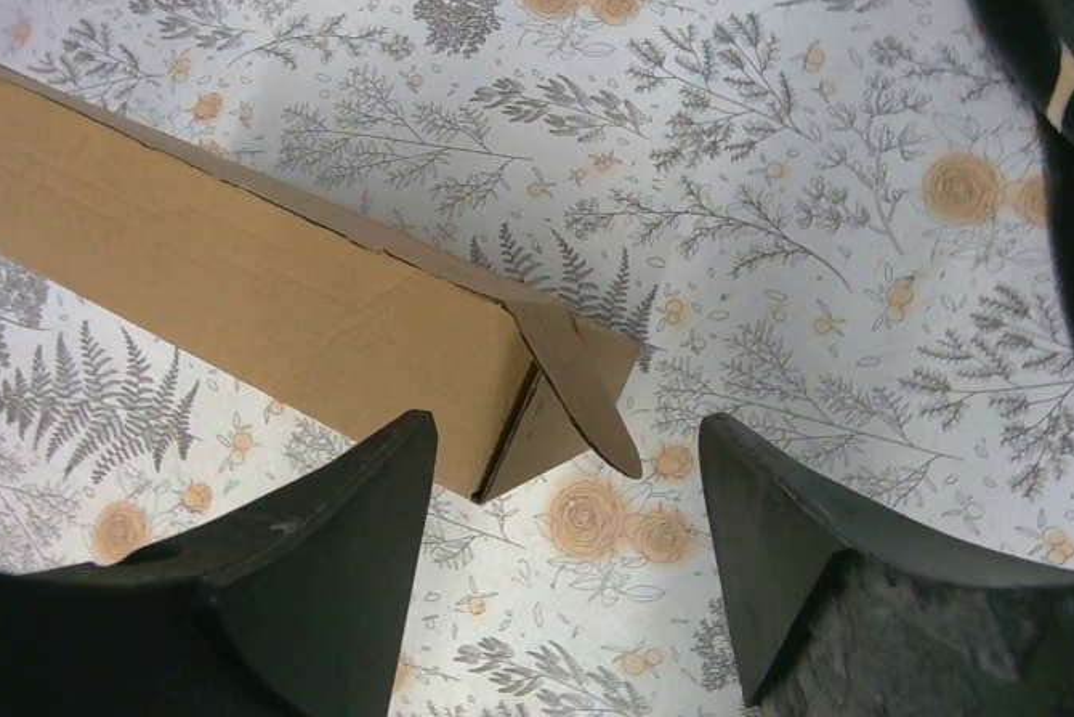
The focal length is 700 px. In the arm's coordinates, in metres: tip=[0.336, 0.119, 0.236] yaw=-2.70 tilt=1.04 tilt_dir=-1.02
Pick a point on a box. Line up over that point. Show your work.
Box: at (324, 307)
Going straight down, the gripper lands at: (648, 441)
Gap right in the image ≈ -0.085 m
Gap up in the image ≈ 0.039 m
Image right, in the arm's axes = (cos(yaw), sin(yaw)) = (cos(-2.70), sin(-2.70)) = (-0.904, -0.427)
Image up, in the arm's axes = (-sin(yaw), cos(yaw)) = (0.427, -0.904)
Move = gap right × image right + gap up × image up = -0.085 × (-0.904, -0.427) + 0.039 × (0.427, -0.904) = (0.093, 0.001) m
New position = tip + move = (0.336, 0.119) + (0.093, 0.001) = (0.429, 0.120) m
Distance to move = √(0.093² + 0.001²) = 0.093 m
Lined up already (within 0.02 m)? 0.093 ≥ 0.02, so no
